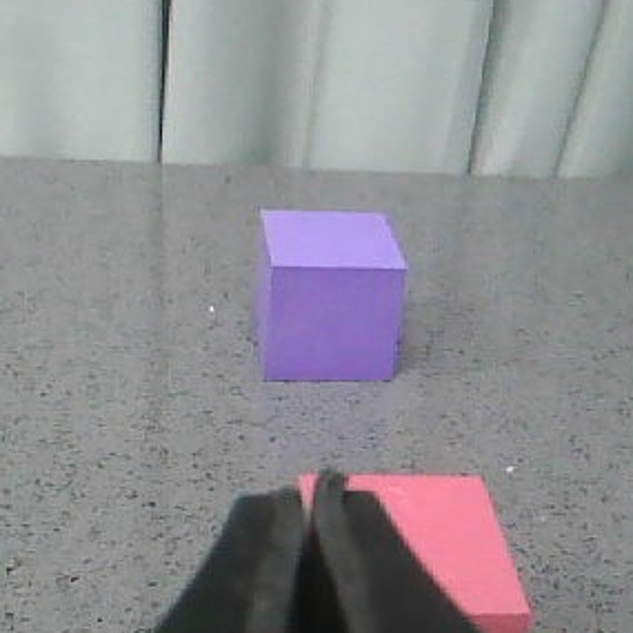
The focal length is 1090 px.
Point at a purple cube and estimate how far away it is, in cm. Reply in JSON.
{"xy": [329, 263], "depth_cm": 47.6}
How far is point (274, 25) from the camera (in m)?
0.70
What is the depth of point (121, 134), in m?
0.72
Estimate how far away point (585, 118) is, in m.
0.74
